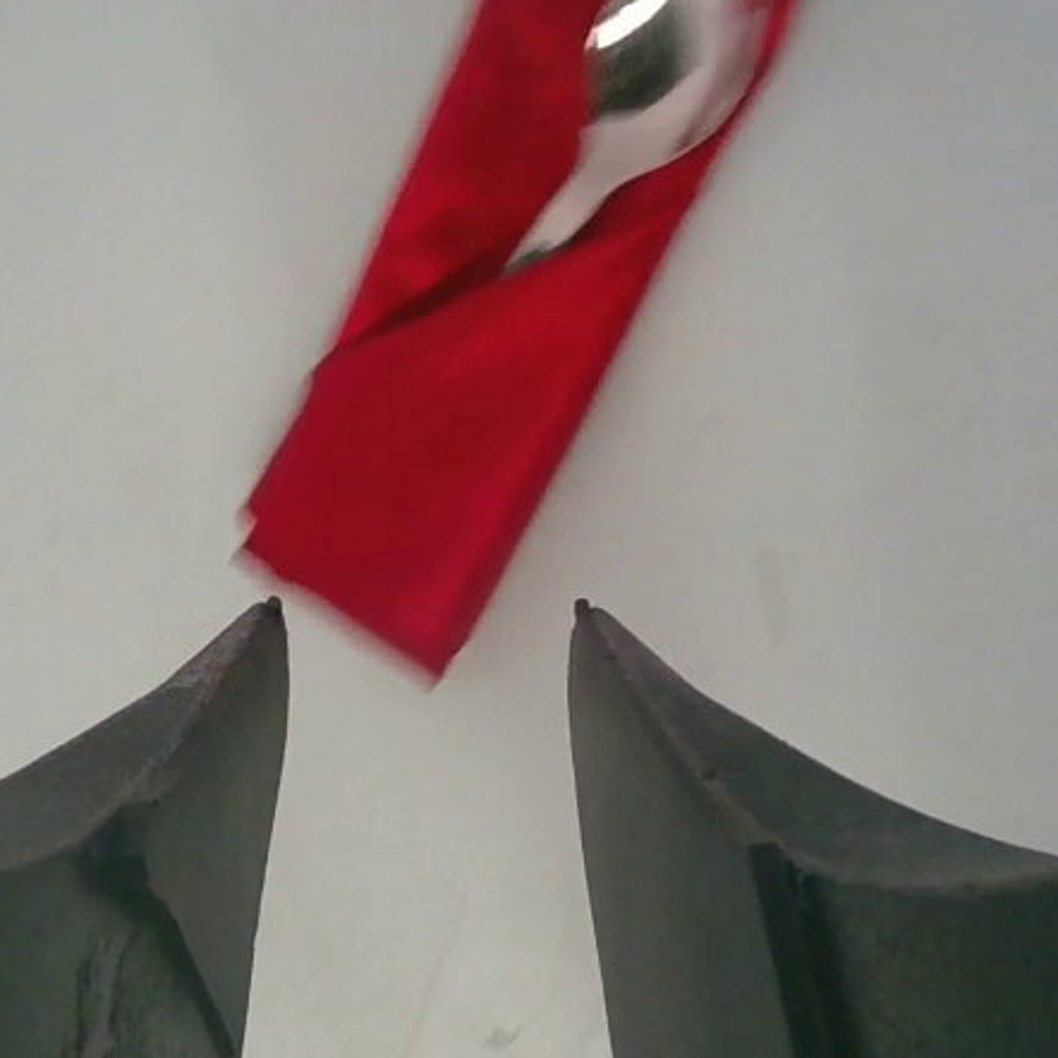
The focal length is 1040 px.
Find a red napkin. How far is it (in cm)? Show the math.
Position in the image: (453, 386)
Edges: (384, 231), (620, 337)
Span in pixels = √((620 - 384)² + (337 - 231)²) = 259 px
Physical span ≈ 7.8 cm
Distance = focal length · physical span / span in pixels = 1040 · 7.8 / 259 = 31.3 cm
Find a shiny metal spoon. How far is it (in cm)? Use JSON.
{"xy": [671, 46], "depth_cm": 26.7}
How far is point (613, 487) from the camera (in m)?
0.309
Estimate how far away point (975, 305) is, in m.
0.259
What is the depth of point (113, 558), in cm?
40.7
